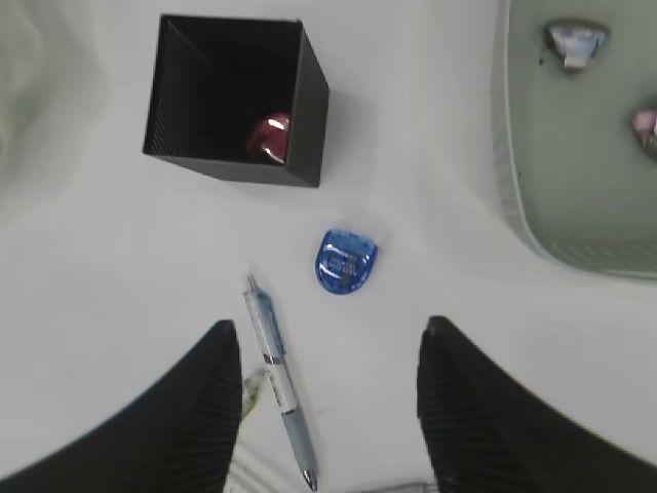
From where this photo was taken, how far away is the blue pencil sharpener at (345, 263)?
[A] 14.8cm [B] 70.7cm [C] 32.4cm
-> [C]
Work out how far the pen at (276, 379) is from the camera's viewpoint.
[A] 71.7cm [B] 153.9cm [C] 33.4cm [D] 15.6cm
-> [C]
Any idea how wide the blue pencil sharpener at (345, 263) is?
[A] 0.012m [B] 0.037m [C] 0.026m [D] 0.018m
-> [B]
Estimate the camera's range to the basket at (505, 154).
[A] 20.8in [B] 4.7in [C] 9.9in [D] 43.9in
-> [C]
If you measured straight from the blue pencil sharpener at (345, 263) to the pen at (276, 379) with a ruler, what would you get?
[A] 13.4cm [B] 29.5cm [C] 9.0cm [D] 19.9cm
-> [C]
